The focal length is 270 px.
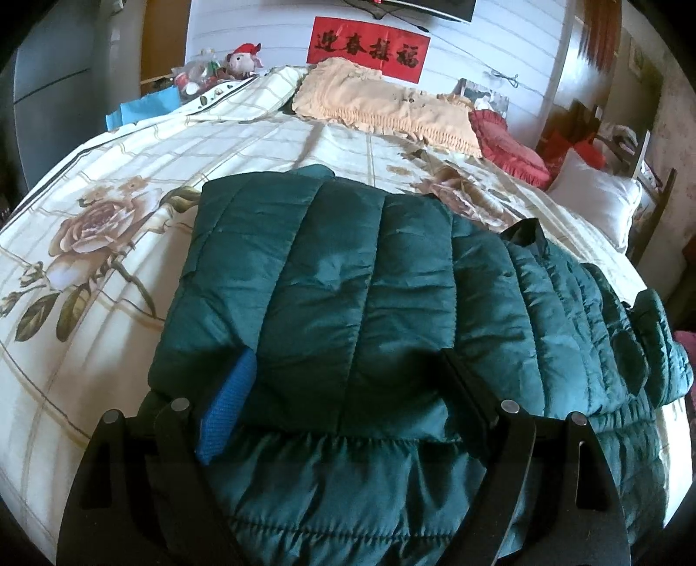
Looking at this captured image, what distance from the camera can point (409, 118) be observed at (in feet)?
2.398

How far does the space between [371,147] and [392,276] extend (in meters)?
0.410

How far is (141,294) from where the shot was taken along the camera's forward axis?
0.156m

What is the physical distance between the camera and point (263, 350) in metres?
0.109

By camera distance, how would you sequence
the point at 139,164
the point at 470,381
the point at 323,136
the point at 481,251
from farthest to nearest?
the point at 323,136 → the point at 139,164 → the point at 481,251 → the point at 470,381

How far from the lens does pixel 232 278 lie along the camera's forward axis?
4.75 inches

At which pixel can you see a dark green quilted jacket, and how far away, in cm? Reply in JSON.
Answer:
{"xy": [348, 296], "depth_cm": 12.3}

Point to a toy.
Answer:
[243,57]

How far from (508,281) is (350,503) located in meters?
0.143

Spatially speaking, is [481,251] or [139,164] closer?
[481,251]

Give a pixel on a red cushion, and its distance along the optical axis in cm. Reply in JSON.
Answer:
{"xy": [509, 144], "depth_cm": 74.5}

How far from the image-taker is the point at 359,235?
14.4cm

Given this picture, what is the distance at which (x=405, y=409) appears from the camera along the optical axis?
0.099 meters

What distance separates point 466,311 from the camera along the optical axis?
0.125 meters

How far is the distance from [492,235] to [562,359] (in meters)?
0.100

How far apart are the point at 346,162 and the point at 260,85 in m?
0.636

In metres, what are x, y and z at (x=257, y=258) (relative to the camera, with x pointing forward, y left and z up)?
(0.129, 0.043, 0.013)

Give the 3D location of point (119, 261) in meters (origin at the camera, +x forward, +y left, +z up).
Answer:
(0.169, 0.193, 0.020)

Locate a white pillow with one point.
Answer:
(596, 200)

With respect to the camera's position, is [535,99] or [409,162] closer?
[409,162]

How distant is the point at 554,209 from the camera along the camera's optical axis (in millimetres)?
467

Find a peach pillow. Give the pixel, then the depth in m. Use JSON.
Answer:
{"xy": [383, 109], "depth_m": 0.730}

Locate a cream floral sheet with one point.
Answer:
(108,227)
